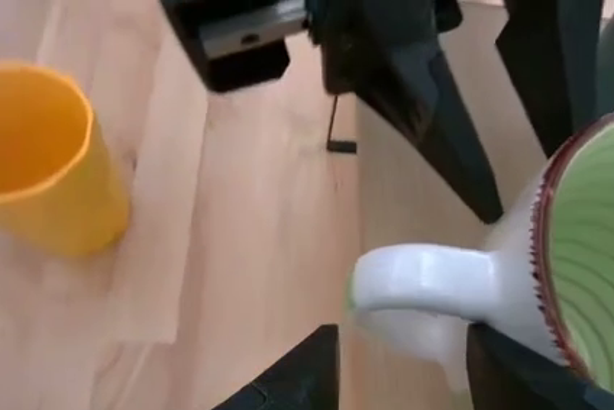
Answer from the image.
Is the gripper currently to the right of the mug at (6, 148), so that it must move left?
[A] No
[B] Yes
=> B
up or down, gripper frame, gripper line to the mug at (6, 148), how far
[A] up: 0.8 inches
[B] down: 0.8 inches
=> A
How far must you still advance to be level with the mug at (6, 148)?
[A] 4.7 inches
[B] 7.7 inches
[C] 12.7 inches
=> B
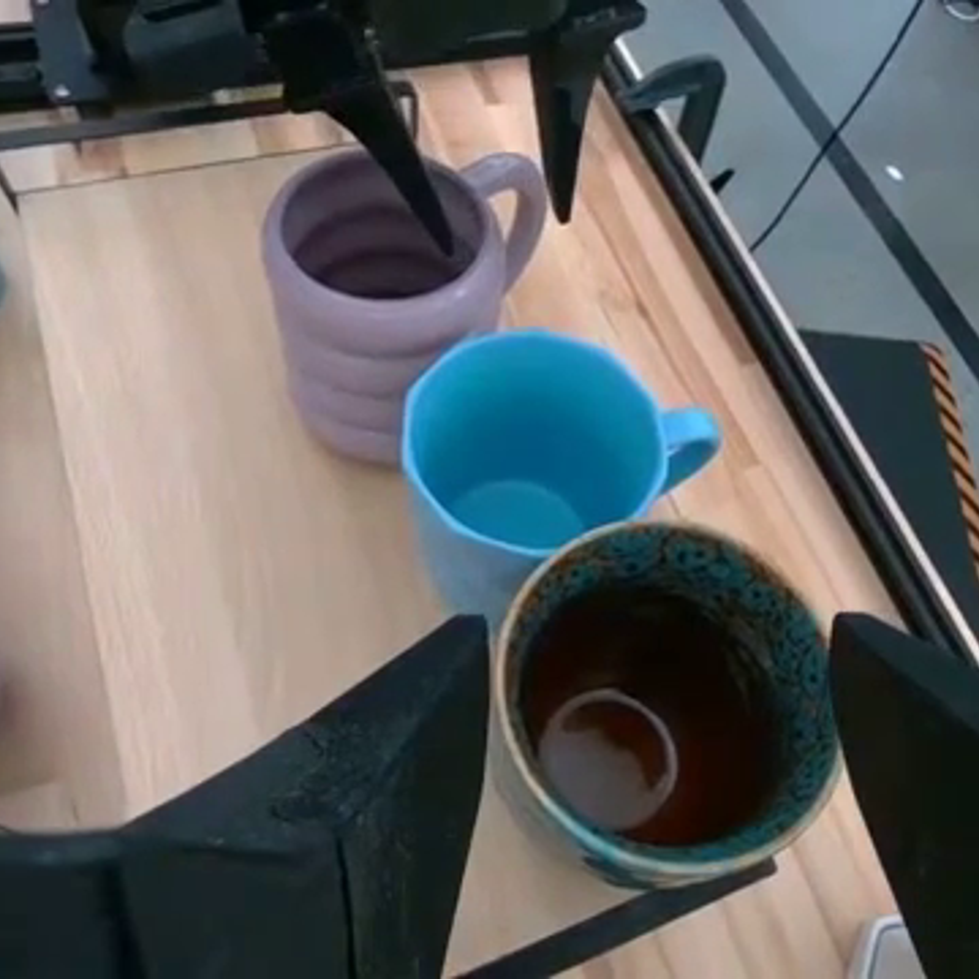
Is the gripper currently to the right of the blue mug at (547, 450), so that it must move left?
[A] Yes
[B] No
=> A
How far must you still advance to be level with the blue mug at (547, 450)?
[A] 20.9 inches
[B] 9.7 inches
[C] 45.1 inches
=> B
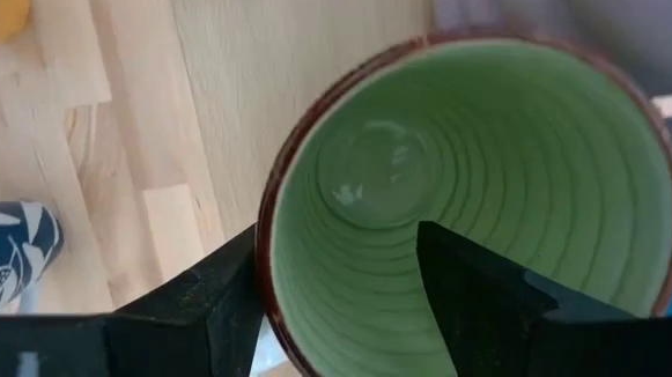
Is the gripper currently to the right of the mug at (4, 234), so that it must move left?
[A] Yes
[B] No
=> A
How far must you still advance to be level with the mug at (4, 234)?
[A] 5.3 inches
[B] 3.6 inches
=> A
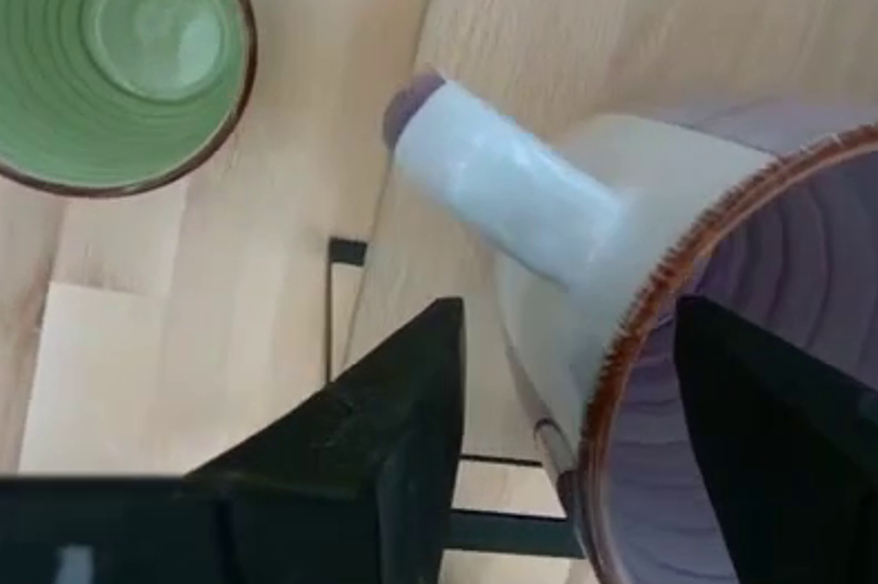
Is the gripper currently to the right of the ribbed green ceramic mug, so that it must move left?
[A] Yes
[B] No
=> A
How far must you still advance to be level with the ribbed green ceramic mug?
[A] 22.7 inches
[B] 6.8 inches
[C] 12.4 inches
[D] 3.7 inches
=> B
